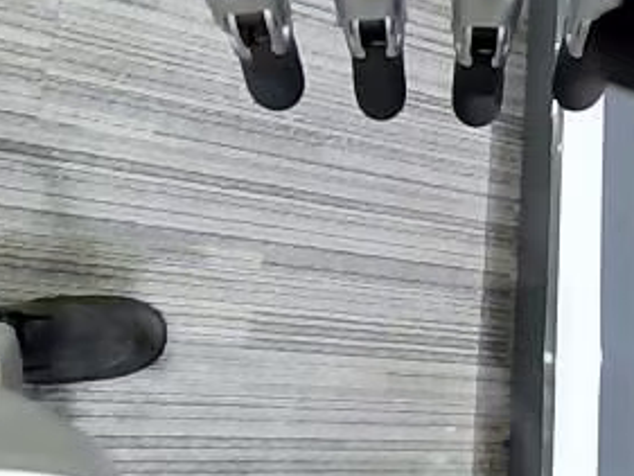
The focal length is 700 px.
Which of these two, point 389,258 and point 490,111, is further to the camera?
point 389,258

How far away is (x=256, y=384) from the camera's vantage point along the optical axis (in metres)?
0.642

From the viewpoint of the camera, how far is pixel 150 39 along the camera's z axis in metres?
0.643

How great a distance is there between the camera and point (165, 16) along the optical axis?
648mm

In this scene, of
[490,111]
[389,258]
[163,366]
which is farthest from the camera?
[389,258]

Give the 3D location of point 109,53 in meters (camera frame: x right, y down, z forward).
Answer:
(-0.167, -0.156, 0.634)

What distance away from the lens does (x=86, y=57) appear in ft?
2.064

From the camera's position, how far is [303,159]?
670 millimetres

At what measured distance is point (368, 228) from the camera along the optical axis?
2.235 ft

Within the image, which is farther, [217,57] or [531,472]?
[217,57]

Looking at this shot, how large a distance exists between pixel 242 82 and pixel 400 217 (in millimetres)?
192

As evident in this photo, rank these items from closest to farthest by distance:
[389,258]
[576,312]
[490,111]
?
[490,111] → [576,312] → [389,258]

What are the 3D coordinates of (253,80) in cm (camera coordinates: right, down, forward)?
(-1.5, -4.0, 18.4)

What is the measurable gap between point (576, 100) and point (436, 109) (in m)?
0.601

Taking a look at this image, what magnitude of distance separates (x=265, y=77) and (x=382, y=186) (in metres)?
0.512

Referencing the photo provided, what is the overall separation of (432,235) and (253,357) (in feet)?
0.666

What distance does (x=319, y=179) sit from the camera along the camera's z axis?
2.206ft

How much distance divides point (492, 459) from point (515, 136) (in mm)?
335

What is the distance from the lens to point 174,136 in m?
0.642

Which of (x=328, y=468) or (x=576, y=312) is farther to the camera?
(x=328, y=468)

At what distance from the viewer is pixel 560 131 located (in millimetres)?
590

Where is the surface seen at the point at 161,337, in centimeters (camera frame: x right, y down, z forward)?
(-12.1, 8.0, 62.3)

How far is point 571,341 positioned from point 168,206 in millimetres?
357
